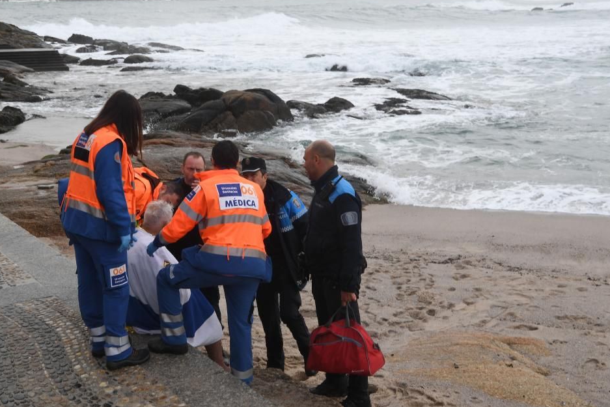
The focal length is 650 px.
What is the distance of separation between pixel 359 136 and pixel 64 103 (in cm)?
981

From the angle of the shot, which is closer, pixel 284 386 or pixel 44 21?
pixel 284 386

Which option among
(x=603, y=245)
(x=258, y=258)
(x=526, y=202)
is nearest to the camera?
(x=258, y=258)

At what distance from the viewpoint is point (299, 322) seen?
4466 millimetres

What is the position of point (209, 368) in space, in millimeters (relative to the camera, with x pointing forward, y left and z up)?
(3812, 559, -969)

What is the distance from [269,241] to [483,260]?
4418 mm

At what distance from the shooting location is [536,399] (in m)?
4.29

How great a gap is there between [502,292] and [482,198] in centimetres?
478

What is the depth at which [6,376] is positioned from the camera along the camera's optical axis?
3.63 m

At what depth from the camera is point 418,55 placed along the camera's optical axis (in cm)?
3403

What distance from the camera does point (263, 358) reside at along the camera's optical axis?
4910mm

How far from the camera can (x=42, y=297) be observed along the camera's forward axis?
478 cm

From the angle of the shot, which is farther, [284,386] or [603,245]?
[603,245]

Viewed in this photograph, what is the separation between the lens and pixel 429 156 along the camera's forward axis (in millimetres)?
14410

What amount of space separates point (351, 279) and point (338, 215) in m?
0.39

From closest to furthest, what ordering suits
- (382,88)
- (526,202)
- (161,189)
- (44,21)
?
(161,189) → (526,202) → (382,88) → (44,21)

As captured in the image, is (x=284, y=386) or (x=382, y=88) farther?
(x=382, y=88)

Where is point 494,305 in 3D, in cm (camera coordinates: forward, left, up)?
(632, -184, -99)

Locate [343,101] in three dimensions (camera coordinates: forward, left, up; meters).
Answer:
(20.43, -1.21, 3.22)

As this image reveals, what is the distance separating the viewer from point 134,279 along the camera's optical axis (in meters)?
4.09

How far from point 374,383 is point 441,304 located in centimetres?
208

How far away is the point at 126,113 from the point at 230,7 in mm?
77989

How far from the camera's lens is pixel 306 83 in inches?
1046
